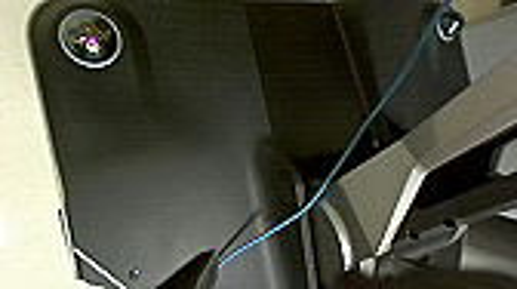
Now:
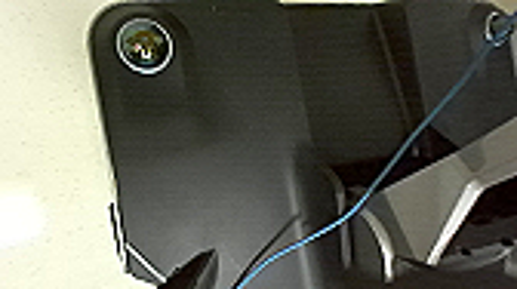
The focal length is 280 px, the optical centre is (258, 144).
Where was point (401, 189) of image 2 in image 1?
[356, 177]
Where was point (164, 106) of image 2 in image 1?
[115, 101]
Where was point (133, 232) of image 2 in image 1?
[83, 234]
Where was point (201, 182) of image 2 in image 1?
[157, 180]
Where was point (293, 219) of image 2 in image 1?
[255, 214]
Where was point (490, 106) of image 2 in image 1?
[445, 98]
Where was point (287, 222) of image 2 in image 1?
[250, 217]
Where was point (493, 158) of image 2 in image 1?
[437, 142]
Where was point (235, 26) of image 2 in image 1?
[190, 19]
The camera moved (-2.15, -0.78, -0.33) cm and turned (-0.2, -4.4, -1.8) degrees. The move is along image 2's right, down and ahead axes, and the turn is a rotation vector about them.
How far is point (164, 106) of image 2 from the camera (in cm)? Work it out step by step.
Match in image 1: (115, 101)
Lens distortion: small
With the camera's turn undone = (115, 101) rotated by (0.2, 4.4, 1.8) degrees = (142, 98)
Parallax in x = 142 − 164 = -22 px
Pixels from centre = 142 − 258 = -116 px
Depth = (focal length × move right − pixels from centre × move ahead) / parallax = (280 × (-2.15) − (-116) × (-0.33)) / (-22) = (-602 − 38.28) / (-22) = -640.28 / (-22) = 29.1 cm
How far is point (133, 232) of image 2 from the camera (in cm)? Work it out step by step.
Match in image 1: (83, 234)
Lens distortion: small
With the camera's turn undone = (83, 234) rotated by (0.2, 4.4, 1.8) degrees = (109, 224)
Parallax in x = 109 − 133 = -24 px
Pixels from centre = 109 − 258 = -149 px
Depth = (focal length × move right − pixels from centre × move ahead) / parallax = (280 × (-2.15) − (-149) × (-0.33)) / (-24) = (-602 − 49.17) / (-24) = -651.17 / (-24) = 27.1 cm
